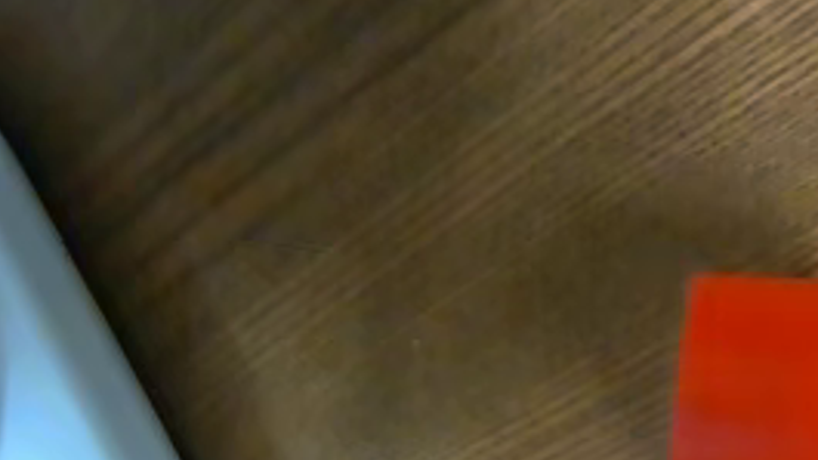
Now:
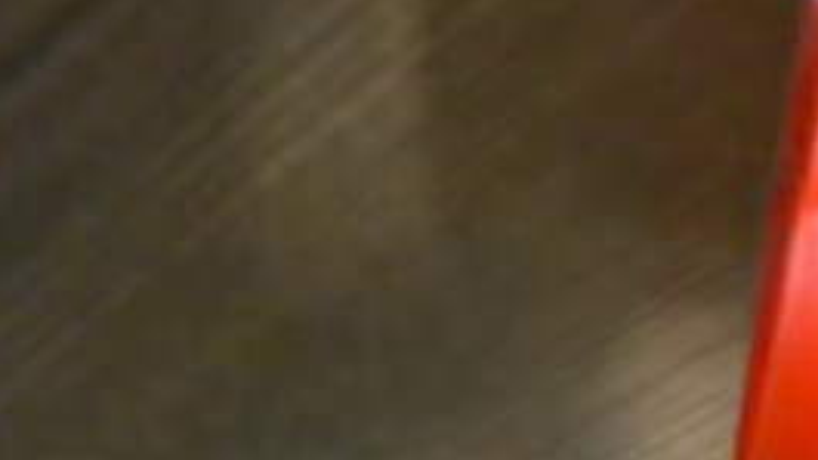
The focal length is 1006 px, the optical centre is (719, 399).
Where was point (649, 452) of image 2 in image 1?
out of view
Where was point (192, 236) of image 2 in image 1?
[625, 92]
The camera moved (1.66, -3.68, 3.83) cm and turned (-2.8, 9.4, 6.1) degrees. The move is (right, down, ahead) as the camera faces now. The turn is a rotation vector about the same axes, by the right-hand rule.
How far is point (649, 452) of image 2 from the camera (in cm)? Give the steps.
Match in image 1: out of view, so can't triangulate
Depth by eye ≈ 12.2 cm
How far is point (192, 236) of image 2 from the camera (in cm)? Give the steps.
Match in image 1: (625, 92)
Lens distortion: small
Without the rotation = (625, 92) rotated by (2.8, -9.4, -6.1) degrees = (415, 48)
Shift in x = 415 - 192 = 223 px
Pixels from centre = 415 - 719 = -304 px
Depth = (focal length × move right - pixels from centre × move ahead) / shift = (1006 × 1.66 - (-304) × 3.83) / 223 = (1669.96 - (-1164.32)) / 223 = 2834.28 / 223 = 12.7 cm
